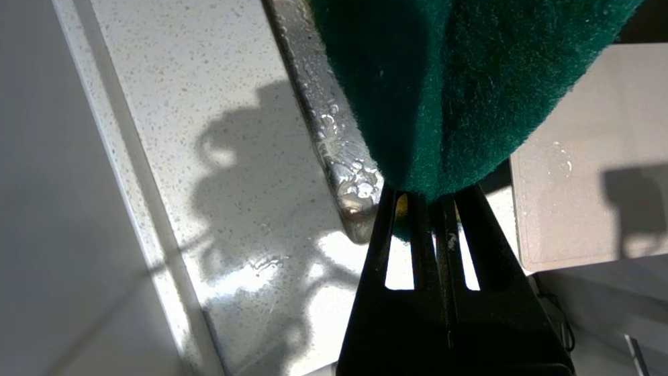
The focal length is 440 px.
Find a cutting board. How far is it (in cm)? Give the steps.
Location: (653, 148)
Opposite edges: (633, 44), (662, 253)
Size in the image = √((662 - 633)² + (253 - 44)²) = 211 px
Real size ≈ 21.8 cm
Distance from the camera = focal length × real size / size in the image = 440 × 21.8 / 211 = 45.5 cm
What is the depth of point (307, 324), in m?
0.435
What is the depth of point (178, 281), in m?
0.387
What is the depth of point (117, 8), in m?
0.395
